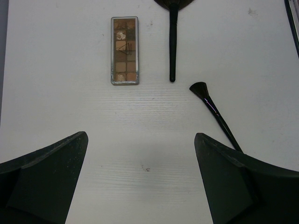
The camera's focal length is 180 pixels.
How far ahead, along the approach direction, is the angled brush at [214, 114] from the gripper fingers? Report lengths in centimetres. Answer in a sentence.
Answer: Depth-wise, along the approach, the angled brush at [214, 114] lies in front of the fingers by 12.6 cm.
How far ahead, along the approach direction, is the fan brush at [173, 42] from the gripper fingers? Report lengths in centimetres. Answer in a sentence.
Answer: Depth-wise, along the approach, the fan brush at [173, 42] lies in front of the fingers by 23.5 cm.
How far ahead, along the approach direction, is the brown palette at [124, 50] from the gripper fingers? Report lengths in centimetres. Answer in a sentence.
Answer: Depth-wise, along the approach, the brown palette at [124, 50] lies in front of the fingers by 22.6 cm.
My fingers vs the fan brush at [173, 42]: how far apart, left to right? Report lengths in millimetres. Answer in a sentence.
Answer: The left/right gap between the gripper fingers and the fan brush at [173, 42] measures 52 mm right.
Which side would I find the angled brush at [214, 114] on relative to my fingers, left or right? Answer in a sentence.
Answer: With the gripper as reference, the angled brush at [214, 114] sits to the right.
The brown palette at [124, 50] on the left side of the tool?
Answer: Yes.
